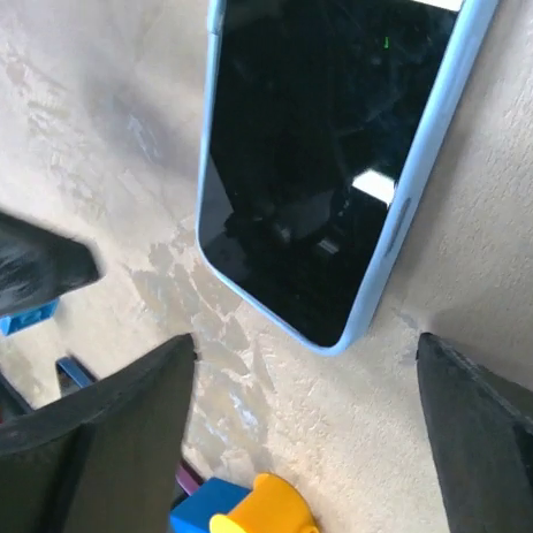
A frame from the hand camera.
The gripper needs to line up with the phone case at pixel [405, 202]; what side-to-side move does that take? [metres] 0.027 metres right.
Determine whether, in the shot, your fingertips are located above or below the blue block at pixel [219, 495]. Above.
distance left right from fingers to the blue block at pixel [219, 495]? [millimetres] 46 millimetres left.
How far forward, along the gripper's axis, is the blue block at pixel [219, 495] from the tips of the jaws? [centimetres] 1.7 centimetres.
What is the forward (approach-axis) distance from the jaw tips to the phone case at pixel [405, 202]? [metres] 0.019 metres.
